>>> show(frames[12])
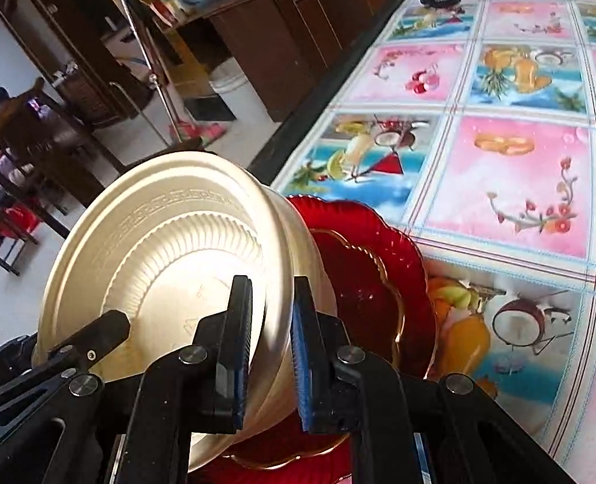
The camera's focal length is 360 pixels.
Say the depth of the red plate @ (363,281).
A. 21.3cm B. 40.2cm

A

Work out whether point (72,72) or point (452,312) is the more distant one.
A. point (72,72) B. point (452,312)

A

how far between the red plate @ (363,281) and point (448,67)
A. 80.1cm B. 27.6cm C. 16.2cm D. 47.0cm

B

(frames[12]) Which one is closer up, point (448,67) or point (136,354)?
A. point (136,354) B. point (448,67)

A

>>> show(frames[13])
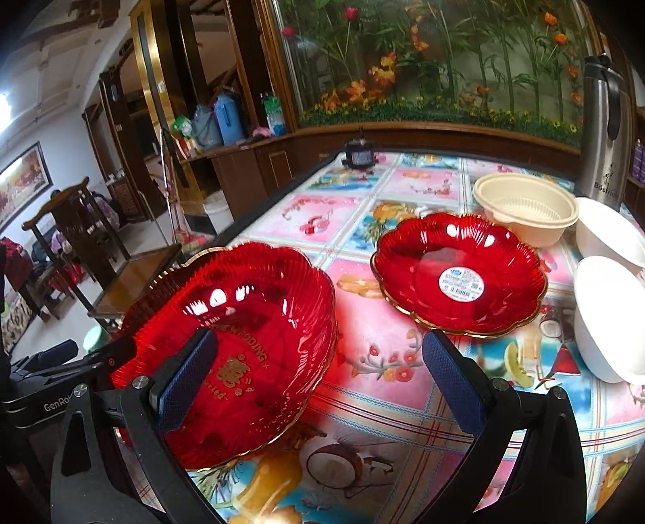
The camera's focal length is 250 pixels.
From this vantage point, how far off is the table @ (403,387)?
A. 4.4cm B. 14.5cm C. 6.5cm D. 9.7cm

B

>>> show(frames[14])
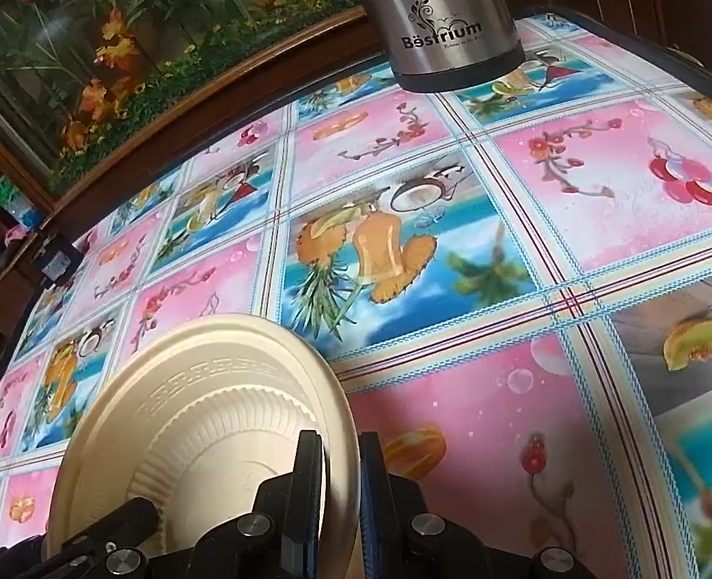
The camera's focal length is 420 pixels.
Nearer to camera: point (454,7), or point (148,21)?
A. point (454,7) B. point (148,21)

A

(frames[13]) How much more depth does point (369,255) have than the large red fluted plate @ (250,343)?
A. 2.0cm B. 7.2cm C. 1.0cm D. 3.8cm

B

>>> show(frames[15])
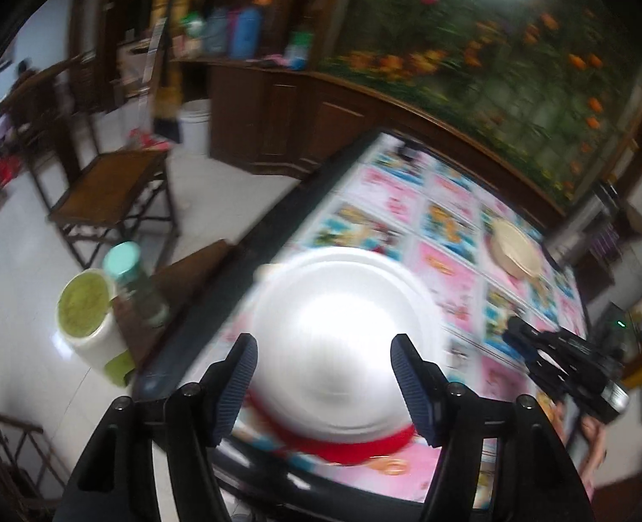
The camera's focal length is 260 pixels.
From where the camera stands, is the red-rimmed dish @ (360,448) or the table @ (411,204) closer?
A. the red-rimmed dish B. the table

A

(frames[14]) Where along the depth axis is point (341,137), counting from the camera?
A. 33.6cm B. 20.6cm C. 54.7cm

A

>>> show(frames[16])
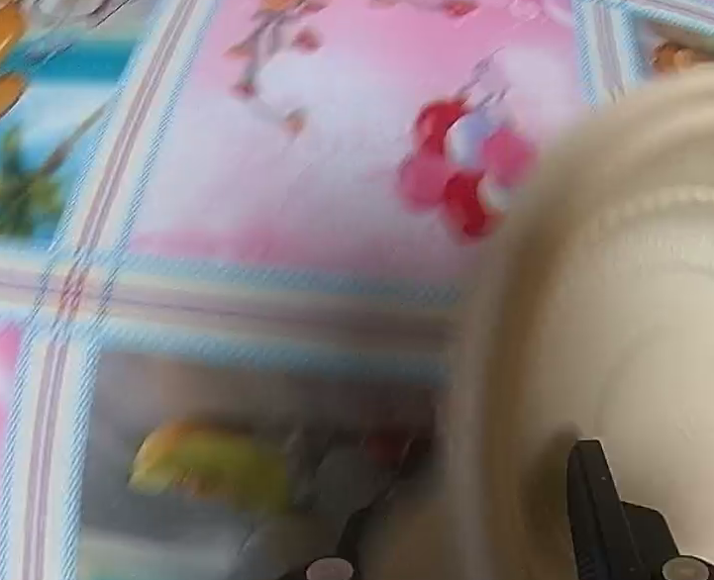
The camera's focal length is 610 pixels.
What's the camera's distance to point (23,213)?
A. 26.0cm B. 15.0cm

B

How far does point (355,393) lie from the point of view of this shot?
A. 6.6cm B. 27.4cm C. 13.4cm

C

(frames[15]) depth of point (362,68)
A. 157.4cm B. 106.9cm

B

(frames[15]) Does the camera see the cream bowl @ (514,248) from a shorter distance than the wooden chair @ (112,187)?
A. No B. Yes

B

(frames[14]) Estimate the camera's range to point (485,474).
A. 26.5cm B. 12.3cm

B

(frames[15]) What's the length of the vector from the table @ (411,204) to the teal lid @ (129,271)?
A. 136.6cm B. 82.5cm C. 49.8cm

C

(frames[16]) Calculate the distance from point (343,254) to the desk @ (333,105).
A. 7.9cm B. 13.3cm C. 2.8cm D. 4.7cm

D

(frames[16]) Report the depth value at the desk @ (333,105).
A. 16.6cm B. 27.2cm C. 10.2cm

A

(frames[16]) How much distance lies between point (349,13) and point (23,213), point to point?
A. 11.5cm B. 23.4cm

A

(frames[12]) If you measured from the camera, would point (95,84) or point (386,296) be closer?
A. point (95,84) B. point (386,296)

B

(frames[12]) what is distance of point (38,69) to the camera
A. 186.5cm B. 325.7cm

B

